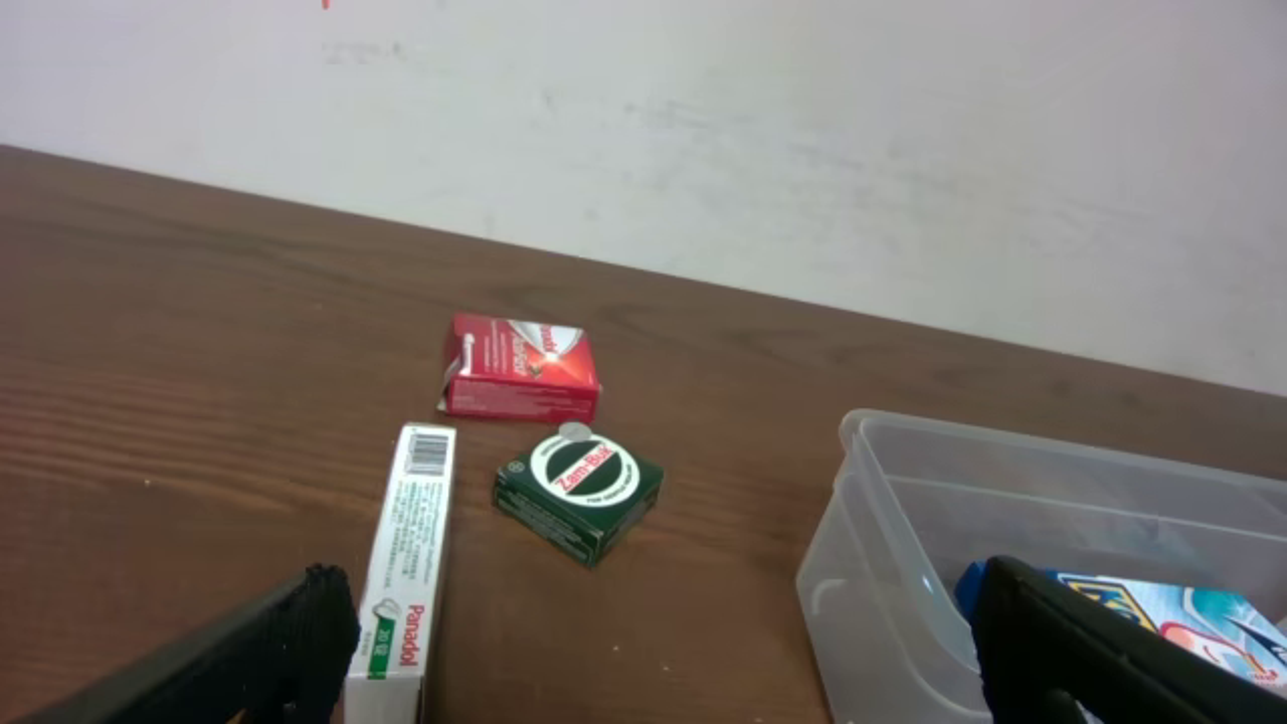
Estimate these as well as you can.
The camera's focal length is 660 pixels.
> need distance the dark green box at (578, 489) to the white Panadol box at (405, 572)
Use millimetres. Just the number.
106
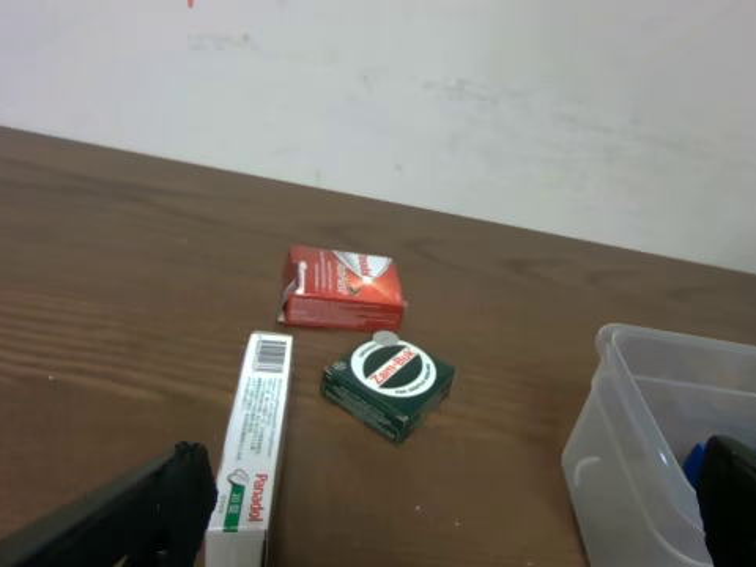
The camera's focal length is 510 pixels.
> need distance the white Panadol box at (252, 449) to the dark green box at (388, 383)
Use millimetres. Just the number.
107
